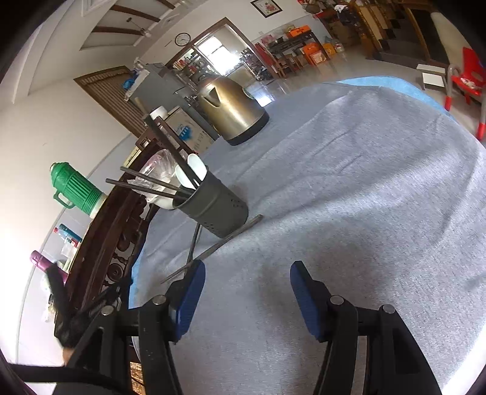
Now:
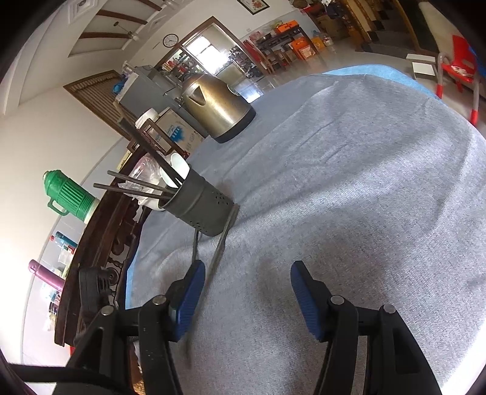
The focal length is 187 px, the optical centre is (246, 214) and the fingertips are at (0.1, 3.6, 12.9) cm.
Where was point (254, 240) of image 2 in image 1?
[268, 245]
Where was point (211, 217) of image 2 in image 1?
[226, 220]
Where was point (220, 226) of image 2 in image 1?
[234, 229]
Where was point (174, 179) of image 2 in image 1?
[192, 180]
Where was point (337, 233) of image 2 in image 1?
[351, 241]
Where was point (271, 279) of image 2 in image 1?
[285, 284]
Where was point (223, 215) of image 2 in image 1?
[238, 218]
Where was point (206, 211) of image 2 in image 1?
[222, 213]
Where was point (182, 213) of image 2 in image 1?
[197, 214]
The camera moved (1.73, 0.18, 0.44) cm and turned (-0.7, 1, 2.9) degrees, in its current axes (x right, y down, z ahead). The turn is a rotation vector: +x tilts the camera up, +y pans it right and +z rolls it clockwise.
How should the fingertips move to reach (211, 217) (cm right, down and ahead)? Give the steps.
In image 1: (226, 220)
Lens distortion: small
With the camera's turn undone = (226, 220) rotated by (0.7, -1, -2.9) degrees = (223, 219)
Disparity in x = 223 - 211 = 12 px
Pixels from centre = 223 - 246 = -23 px
Depth = (focal length * move right - pixels from centre * move ahead) / disparity = (187 * 1.73 - (-23) * 0.44) / 12 = (323.51 - (-10.12)) / 12 = 333.63 / 12 = 27.8 cm
Right of the camera = (x - centre x) * depth / focal length = (211 - 246) * 27.8 / 187 = -5.2 cm
Down from the camera = (y - centre y) * depth / focal length = (217 - 214) * 27.8 / 187 = 0.4 cm
From the fingertips = (right, down, depth) - fingertips = (-5.2, 0.4, 27.8) - (0.1, 3.6, 12.9) = (-5.3, -3.2, 14.9) cm
Would the fingertips close on that exact spot? no
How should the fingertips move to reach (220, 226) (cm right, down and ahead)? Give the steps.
In image 1: (234, 229)
Lens distortion: small
With the camera's turn undone = (234, 229) rotated by (0.7, -1, -2.9) degrees = (231, 227)
Disparity in x = 231 - 220 = 11 px
Pixels from centre = 231 - 246 = -15 px
Depth = (focal length * move right - pixels from centre * move ahead) / disparity = (187 * 1.73 - (-15) * 0.44) / 11 = (323.51 - (-6.6)) / 11 = 330.11 / 11 = 30.0 cm
Right of the camera = (x - centre x) * depth / focal length = (220 - 246) * 30.0 / 187 = -4.2 cm
Down from the camera = (y - centre y) * depth / focal length = (226 - 214) * 30.0 / 187 = 1.9 cm
From the fingertips = (right, down, depth) - fingertips = (-4.2, 1.9, 30.0) - (0.1, 3.6, 12.9) = (-4.3, -1.7, 17.1) cm
Would the fingertips close on that exact spot? no
